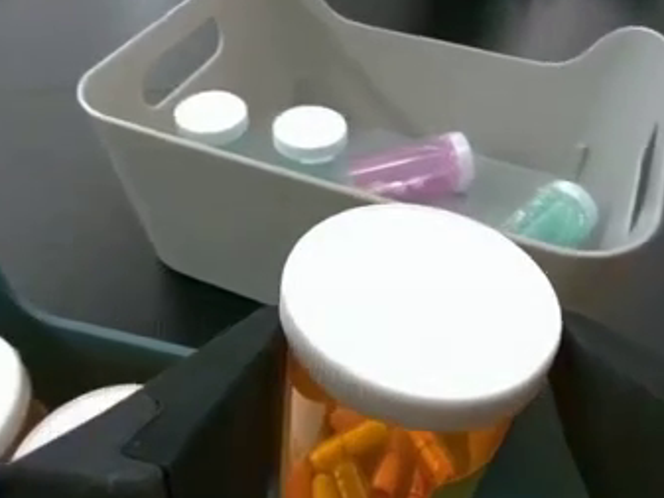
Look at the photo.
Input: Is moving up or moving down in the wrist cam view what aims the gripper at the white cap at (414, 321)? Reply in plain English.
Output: Shift up.
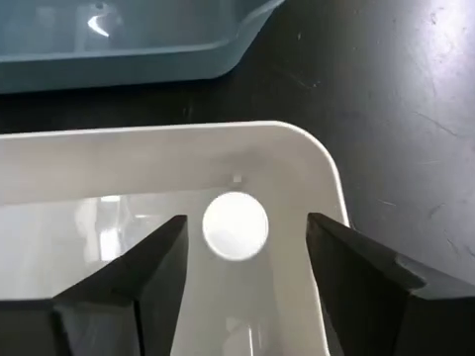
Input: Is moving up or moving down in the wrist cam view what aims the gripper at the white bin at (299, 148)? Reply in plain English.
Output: Shift up.
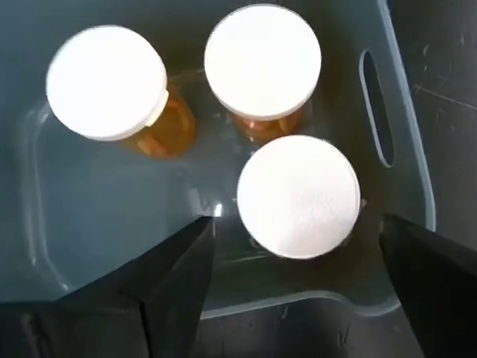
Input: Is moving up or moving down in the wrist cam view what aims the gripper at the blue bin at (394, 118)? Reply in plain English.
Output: Shift up.
